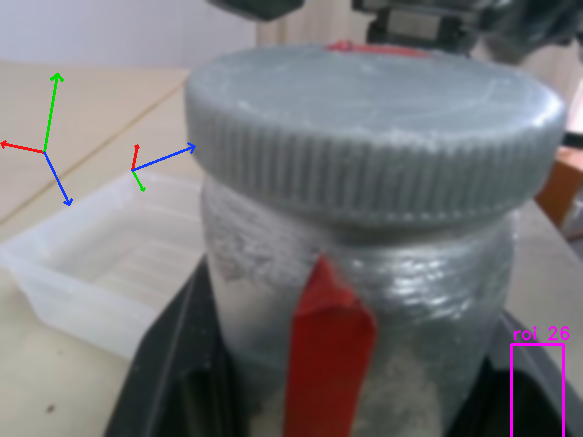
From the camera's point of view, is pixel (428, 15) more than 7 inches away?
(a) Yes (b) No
(b)

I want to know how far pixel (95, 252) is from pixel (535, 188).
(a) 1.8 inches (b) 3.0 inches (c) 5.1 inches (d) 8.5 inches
(d)

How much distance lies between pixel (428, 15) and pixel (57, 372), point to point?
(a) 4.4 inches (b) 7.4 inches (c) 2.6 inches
(b)

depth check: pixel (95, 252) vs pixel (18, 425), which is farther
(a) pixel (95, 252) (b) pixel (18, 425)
(a)

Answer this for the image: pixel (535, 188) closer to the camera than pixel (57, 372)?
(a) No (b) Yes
(b)

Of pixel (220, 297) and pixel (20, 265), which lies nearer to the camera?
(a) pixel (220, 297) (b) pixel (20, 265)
(a)

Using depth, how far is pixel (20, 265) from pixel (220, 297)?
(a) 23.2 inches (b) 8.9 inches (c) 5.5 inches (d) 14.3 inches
(c)

